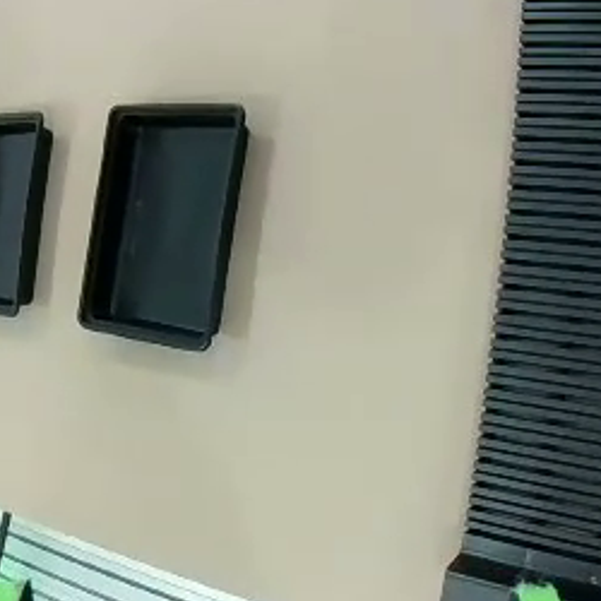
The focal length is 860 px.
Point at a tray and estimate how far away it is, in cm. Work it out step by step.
Pixel: (174, 157)
Endpoints: (146, 341), (181, 106)
Span in the image = √((181 - 146)² + (341 - 106)²) = 238 px
Physical span ≈ 19.2 cm
Distance = focal length × physical span / span in the image = 860 × 19.2 / 238 = 69.4 cm
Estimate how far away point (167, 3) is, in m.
0.704
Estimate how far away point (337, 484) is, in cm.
61.7
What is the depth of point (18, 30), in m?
0.811
